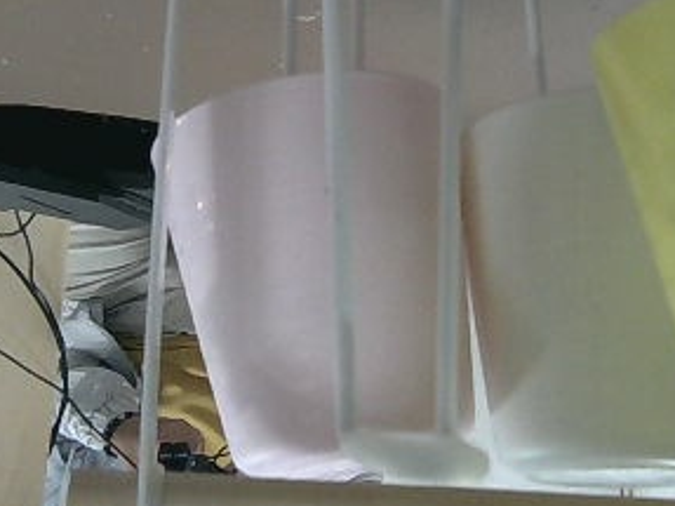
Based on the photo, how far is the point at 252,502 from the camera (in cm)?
20.7

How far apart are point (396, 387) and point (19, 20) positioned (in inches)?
10.69

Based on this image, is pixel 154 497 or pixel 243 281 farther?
pixel 243 281

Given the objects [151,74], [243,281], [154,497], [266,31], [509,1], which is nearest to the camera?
[154,497]

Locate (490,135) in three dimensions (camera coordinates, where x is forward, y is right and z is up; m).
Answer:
(0.256, 0.036, 0.028)

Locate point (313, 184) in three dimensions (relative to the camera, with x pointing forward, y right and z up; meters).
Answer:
(0.238, -0.005, 0.015)

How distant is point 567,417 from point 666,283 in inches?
2.38

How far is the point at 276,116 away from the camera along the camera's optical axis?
0.791 feet

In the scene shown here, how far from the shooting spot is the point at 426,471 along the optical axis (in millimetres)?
224

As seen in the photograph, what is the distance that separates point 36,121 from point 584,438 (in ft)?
1.436

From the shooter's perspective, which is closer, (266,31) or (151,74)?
(266,31)

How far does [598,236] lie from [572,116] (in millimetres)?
29

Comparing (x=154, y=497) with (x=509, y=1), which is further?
(x=509, y=1)

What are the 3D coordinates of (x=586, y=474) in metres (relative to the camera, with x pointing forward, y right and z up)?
(0.238, 0.054, -0.048)

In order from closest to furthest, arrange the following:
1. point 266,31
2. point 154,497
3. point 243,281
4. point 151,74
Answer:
point 154,497
point 243,281
point 266,31
point 151,74

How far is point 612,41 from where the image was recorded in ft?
0.586

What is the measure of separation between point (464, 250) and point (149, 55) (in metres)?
0.254

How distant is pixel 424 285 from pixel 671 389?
0.185 ft

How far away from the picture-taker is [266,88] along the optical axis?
0.242m

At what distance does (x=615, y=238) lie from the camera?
0.237 metres

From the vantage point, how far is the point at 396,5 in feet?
1.290

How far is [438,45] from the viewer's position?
0.433 meters

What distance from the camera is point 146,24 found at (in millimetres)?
431
